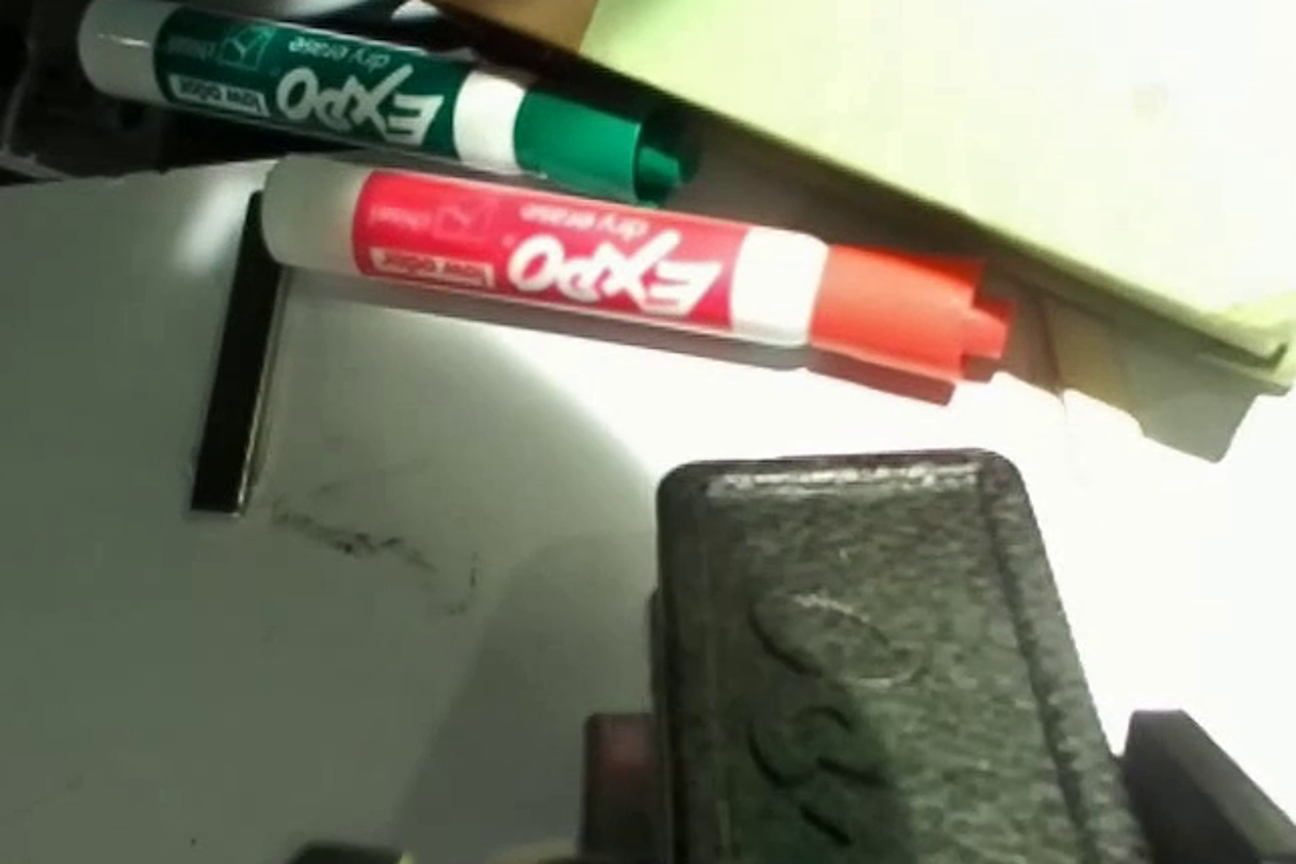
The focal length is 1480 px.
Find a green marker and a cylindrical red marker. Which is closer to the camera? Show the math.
Green marker: pixel (297, 79), depth ≈ 25.0 cm
Cylindrical red marker: pixel (685, 271), depth ≈ 22.1 cm
Compare the depths: 22.1 < 25.0
Answer: cylindrical red marker
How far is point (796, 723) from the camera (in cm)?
16.4
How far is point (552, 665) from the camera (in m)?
0.233
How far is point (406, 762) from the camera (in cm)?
23.6
